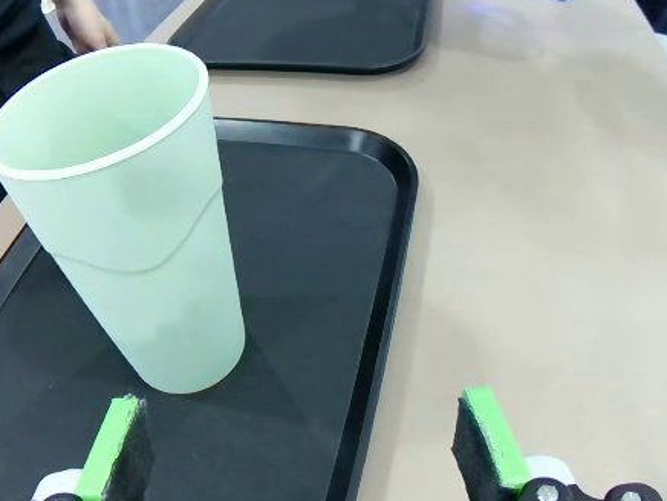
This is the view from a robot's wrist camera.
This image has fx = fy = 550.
the green cup at (129, 236) or point (485, 198) nearer camera: the green cup at (129, 236)
point (664, 0) depth: 198 centimetres
range the green cup at (129, 236) to point (468, 287): 21 centimetres
point (138, 54) camera depth: 20 centimetres
point (277, 91) distance from viewpoint: 48 centimetres
point (468, 287) camera distance: 33 centimetres
